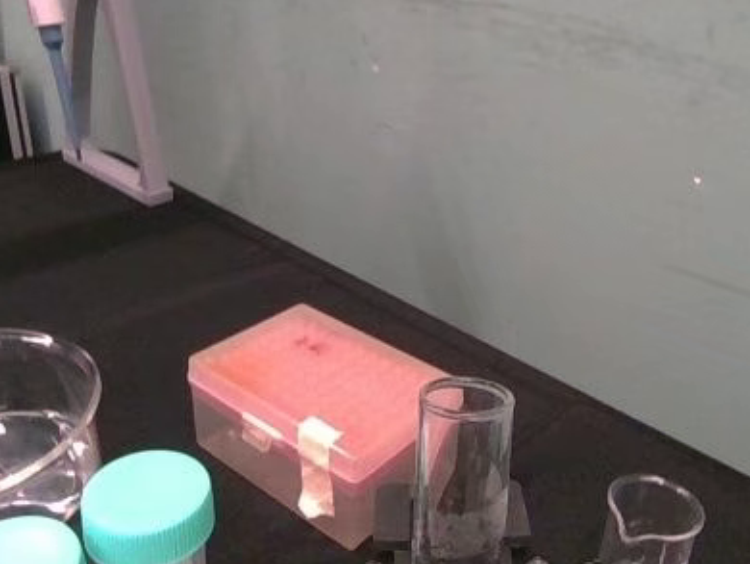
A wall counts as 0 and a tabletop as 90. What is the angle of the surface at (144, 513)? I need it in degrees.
85°

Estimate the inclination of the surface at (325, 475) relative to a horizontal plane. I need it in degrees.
89°

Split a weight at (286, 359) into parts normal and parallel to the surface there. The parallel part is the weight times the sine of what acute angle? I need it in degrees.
1°

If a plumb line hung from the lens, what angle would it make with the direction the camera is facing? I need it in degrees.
61°

